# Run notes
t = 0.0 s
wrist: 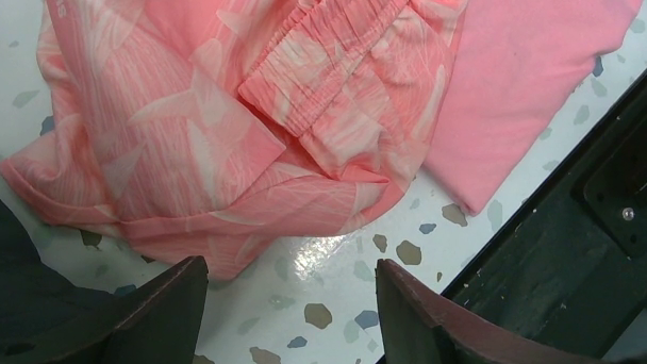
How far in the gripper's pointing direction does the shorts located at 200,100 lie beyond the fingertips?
6.9 centimeters
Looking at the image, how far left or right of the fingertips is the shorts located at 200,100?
left 4.0 centimeters
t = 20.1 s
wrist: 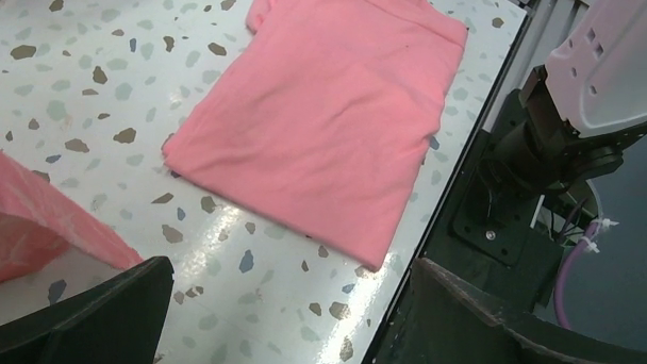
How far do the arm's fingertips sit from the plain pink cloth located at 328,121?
27.0 centimeters
